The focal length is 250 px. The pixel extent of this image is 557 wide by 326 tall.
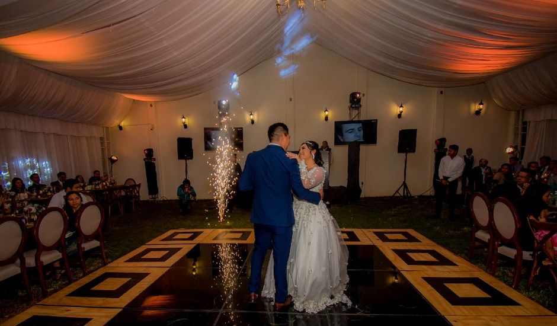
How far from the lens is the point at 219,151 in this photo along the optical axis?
952cm

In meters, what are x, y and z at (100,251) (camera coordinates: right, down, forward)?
(-2.83, 1.41, 4.02)

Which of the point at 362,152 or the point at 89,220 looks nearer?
the point at 89,220

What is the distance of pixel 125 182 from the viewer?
834cm

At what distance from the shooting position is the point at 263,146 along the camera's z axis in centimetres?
931

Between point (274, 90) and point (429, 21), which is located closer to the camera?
point (429, 21)

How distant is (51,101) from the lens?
653 cm

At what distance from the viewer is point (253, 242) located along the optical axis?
4.42 metres

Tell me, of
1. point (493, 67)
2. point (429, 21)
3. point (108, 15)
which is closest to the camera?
point (108, 15)

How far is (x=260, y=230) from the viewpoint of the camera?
7.77 ft

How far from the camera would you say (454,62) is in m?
5.98

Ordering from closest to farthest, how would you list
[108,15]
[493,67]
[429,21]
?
[108,15] < [429,21] < [493,67]

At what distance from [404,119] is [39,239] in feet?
31.8

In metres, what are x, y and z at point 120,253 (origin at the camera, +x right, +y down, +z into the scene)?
(-2.61, 1.50, 4.18)

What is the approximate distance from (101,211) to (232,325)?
262 cm

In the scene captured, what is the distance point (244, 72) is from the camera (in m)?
9.21

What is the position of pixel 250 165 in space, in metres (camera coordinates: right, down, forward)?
(-0.27, 0.03, 2.38)

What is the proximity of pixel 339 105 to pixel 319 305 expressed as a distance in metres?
7.65

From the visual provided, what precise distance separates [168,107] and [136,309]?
821 centimetres

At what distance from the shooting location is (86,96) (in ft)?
24.2

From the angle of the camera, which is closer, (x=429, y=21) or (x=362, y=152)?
(x=429, y=21)

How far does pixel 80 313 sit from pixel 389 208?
691 cm

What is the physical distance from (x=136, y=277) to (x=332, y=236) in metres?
2.59
